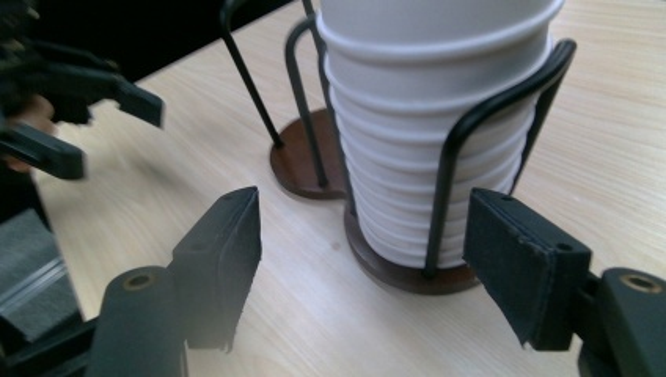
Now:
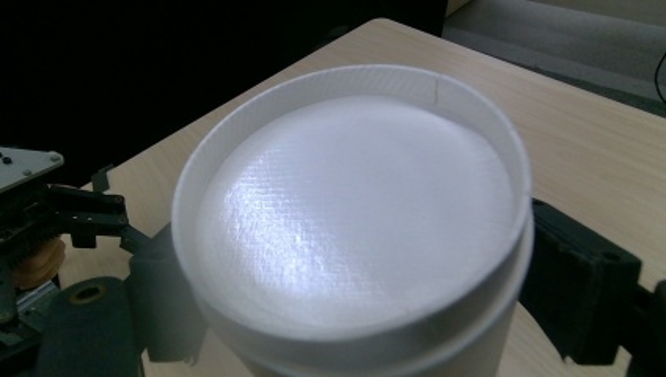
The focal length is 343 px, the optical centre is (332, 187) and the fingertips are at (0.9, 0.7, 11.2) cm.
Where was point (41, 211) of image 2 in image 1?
[28, 54]
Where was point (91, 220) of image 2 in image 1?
[82, 72]
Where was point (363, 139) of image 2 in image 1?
out of view
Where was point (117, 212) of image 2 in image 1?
[110, 70]
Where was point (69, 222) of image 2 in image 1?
[59, 73]
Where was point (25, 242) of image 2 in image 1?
[13, 82]
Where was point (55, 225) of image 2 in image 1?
[45, 74]
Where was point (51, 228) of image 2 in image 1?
[41, 76]
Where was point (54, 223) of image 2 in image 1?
[43, 72]
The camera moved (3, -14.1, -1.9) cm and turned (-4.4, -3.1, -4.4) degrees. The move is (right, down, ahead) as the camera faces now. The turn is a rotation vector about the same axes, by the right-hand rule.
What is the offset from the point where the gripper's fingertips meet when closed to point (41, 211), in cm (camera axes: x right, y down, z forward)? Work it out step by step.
In image 1: (28, 54)
Lens distortion: small
With the camera's turn undone = (28, 54) rotated by (4.4, 3.1, 4.4) degrees = (62, 7)
Parallax in y = 7 − 211 = -204 px
Pixels from centre = 7 − 187 = -180 px
Depth = (focal length × move down − pixels from centre × move ahead) / parallax = (343 × (-14.1) − (-180) × (-1.9)) / (-204) = (-4836.3 − 342) / (-204) = -5178.3 / (-204) = 25.4 cm
Right of the camera ≈ -21.8 cm
Down from the camera ≈ 1.8 cm
From the fingertips = (right, down, depth) − fingertips = (-21.8, 1.8, 25.4) − (0.9, 0.7, 11.2) = (-22.7, 1.1, 14.2) cm
Between the fingers? no
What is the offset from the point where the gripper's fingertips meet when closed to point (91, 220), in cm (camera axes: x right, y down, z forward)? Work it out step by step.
In image 1: (82, 72)
Lens distortion: small
With the camera's turn undone = (82, 72) rotated by (4.4, 3.1, 4.4) degrees = (113, 28)
Parallax in y = 28 − 220 = -192 px
Pixels from centre = 28 − 187 = -159 px
Depth = (focal length × move down − pixels from centre × move ahead) / parallax = (343 × (-14.1) − (-159) × (-1.9)) / (-192) = (-4836.3 − 302.1) / (-192) = -5138.4 / (-192) = 26.8 cm
Right of the camera ≈ -19.0 cm
Down from the camera ≈ 2.6 cm
From the fingertips = (right, down, depth) − fingertips = (-19.0, 2.6, 26.8) − (0.9, 0.7, 11.2) = (-19.9, 1.9, 15.6) cm
Between the fingers? no
